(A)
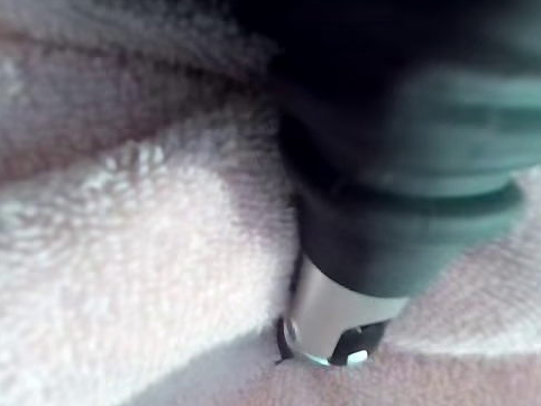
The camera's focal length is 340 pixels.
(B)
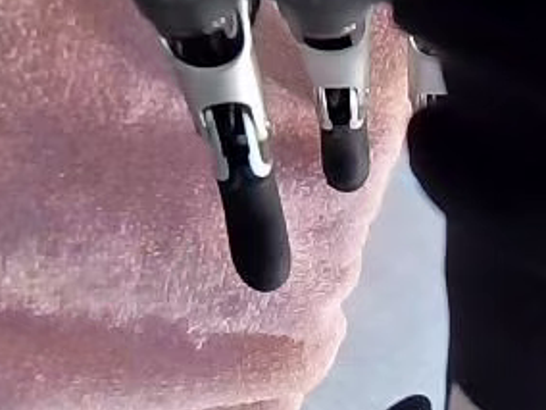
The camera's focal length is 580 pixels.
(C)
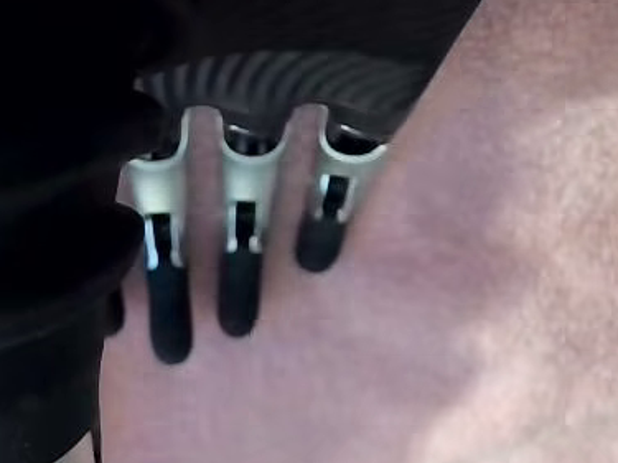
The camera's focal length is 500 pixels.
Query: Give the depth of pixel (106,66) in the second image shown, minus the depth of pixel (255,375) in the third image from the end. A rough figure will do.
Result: 0.09 m.
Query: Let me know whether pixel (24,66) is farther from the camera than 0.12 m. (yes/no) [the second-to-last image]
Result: Yes.
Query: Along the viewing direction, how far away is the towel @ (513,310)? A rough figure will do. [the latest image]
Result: 0.20 m.
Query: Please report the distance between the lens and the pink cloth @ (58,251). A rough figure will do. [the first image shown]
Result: 0.07 m.
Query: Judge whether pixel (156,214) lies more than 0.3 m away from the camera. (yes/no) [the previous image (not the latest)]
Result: No.
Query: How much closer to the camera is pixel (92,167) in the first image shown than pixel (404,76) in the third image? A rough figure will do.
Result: 0.03 m.
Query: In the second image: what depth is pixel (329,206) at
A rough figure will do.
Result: 0.21 m.
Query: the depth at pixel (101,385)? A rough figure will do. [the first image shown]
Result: 0.08 m.
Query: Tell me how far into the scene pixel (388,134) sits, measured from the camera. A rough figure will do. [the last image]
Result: 0.13 m.
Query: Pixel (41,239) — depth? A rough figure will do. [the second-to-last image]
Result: 0.21 m.
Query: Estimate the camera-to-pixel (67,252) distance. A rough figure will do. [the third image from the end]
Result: 0.07 m.
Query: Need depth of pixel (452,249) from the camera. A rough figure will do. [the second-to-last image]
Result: 0.07 m.
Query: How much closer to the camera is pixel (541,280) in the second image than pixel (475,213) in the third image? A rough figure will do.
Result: 0.13 m.
